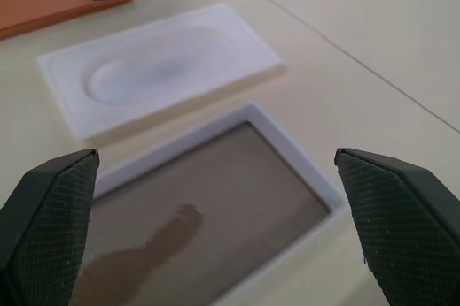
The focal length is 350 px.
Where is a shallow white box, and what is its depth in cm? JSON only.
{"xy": [108, 81], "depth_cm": 26.3}
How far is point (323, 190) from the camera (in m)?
0.21
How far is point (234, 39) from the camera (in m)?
0.30
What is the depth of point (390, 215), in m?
0.07
